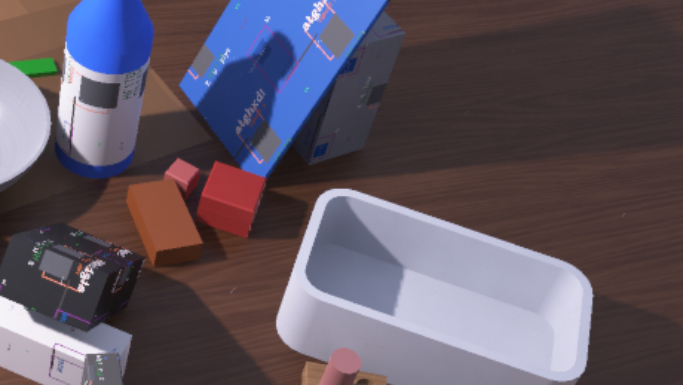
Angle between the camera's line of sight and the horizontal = 44 degrees
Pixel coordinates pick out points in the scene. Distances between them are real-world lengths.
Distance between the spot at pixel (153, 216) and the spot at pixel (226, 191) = 62 millimetres
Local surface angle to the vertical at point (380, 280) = 90 degrees
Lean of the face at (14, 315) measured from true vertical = 90 degrees
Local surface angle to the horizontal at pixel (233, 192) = 0 degrees
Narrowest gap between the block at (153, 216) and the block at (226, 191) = 10 millimetres
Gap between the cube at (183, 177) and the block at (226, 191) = 10 millimetres
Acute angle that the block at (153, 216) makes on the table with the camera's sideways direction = 65 degrees
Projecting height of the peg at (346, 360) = 41 millimetres
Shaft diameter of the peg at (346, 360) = 22 millimetres
